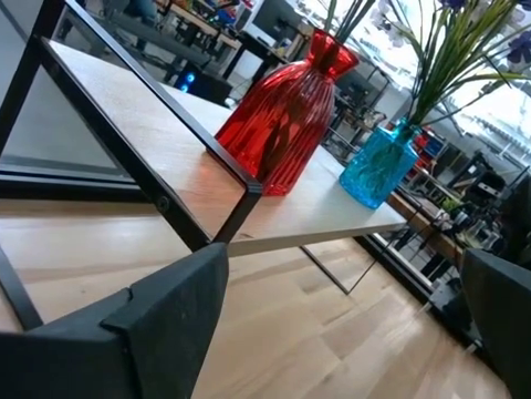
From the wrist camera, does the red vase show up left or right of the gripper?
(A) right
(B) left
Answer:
B
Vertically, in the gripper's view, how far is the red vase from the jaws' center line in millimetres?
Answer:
18 mm up
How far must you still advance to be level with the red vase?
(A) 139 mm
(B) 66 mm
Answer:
A
